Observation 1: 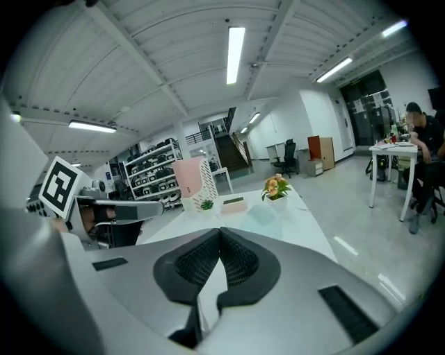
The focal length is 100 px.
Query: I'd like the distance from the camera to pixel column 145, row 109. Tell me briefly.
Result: 2.07 metres from the camera.
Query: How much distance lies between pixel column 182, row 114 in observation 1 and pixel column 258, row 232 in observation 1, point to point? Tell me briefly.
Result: That's roughly 3.64 metres.
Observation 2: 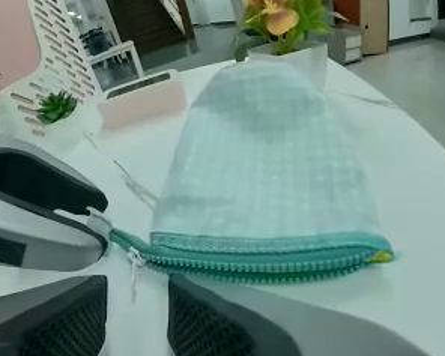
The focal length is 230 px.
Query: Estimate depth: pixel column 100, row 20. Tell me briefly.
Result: 3.18 metres from the camera.
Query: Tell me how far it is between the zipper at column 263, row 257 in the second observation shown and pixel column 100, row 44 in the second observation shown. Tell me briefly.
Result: approx 2.71 metres
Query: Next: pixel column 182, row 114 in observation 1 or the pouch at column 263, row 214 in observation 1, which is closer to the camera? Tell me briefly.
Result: The pouch at column 263, row 214 in observation 1 is closer.
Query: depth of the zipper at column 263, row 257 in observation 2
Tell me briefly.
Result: About 0.11 metres.
